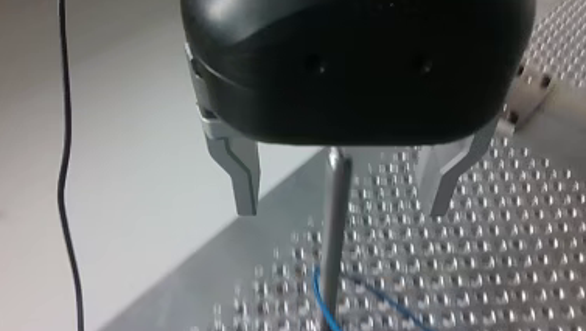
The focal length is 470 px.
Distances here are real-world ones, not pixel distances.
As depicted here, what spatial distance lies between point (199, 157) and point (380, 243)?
0.186m

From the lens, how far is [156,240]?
0.376 metres

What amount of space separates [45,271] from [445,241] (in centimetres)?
30.6

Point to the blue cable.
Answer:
[325,313]

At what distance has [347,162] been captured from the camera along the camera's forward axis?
208 millimetres

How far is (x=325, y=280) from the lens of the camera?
0.268 meters

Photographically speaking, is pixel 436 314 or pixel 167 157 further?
pixel 167 157

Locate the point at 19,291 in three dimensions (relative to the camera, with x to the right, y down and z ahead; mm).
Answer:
(-200, 92, 350)

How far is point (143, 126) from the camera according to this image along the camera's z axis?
476 millimetres

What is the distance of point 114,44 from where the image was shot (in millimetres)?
584

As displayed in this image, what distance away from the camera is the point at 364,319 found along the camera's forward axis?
321mm

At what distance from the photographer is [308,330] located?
0.316m

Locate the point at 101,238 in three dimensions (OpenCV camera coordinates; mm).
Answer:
(-151, 58, 378)

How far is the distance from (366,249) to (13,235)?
0.926 feet

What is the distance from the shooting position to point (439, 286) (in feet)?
1.120

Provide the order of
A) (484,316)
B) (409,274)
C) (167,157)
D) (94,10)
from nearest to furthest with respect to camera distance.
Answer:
(484,316) → (409,274) → (167,157) → (94,10)

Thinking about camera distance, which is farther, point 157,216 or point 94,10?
point 94,10

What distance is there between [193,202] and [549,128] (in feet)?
1.127
